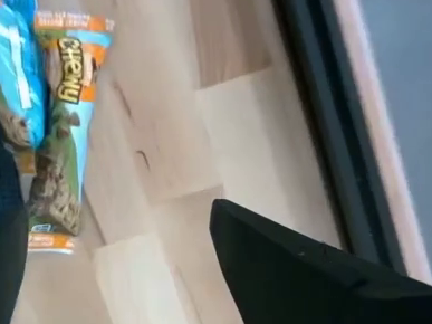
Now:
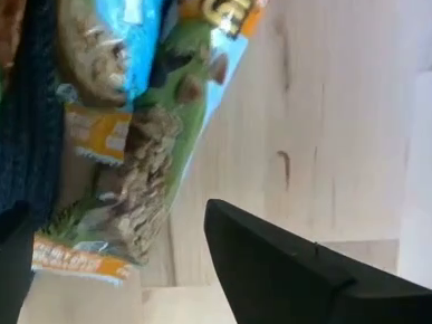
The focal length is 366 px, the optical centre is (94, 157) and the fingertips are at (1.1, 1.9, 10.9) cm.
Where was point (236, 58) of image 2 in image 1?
[84, 111]
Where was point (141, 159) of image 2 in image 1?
[49, 171]
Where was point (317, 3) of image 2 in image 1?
[129, 69]
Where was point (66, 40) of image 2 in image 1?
[1, 123]
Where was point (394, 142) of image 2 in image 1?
[198, 131]
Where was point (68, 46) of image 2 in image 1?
[2, 126]
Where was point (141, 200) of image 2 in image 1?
[55, 193]
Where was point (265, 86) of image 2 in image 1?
[118, 115]
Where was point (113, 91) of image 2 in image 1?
[24, 142]
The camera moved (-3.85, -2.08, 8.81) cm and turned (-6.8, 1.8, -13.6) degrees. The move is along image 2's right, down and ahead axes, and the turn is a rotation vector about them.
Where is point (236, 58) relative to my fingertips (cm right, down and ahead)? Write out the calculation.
Match in image 1: (84, 111)
Lens distortion: small
Corrected for the turn = (84, 111) rotated by (6.8, -1.8, 13.6) degrees = (89, 64)
Disparity in x = 89 - 236 = -147 px
Pixels from centre = 89 - 94 = -5 px
Depth = (focal length · move right - pixels from centre · move ahead) / disparity = (366 · (-3.85) - (-5) · 8.81) / (-147) = (-1409.1 - (-44.05)) / (-147) = -1365.05 / (-147) = 9.3 cm
Right of the camera = (x - centre x) · depth / focal length = (236 - 94) · 9.3 / 366 = 3.6 cm
Down from the camera = (y - centre y) · depth / focal length = (58 - 157) · 9.3 / 366 = -2.5 cm
Offset = (right, down, depth) - fingertips = (3.6, -2.5, 9.3) - (1.1, 1.9, 10.9) = (2.5, -4.4, -1.6) cm
Is that point where the fingertips would close? no
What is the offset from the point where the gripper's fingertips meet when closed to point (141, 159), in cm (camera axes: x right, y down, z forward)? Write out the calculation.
Match in image 1: (49, 171)
Lens distortion: small
Corrected for the turn = (49, 171) rotated by (6.8, -1.8, 13.6) degrees = (40, 115)
Disparity in x = 40 - 141 = -101 px
Pixels from centre = 40 - 94 = -54 px
Depth = (focal length · move right - pixels from centre · move ahead) / disparity = (366 · (-3.85) - (-54) · 8.81) / (-101) = (-1409.1 - (-475.74)) / (-101) = -933.36 / (-101) = 9.2 cm
Right of the camera = (x - centre x) · depth / focal length = (141 - 94) · 9.2 / 366 = 1.2 cm
Down from the camera = (y - centre y) · depth / focal length = (159 - 157) · 9.2 / 366 = 0.1 cm
Offset = (right, down, depth) - fingertips = (1.2, 0.1, 9.2) - (1.1, 1.9, 10.9) = (0.1, -1.8, -1.7) cm
Is that point where the fingertips would close? no
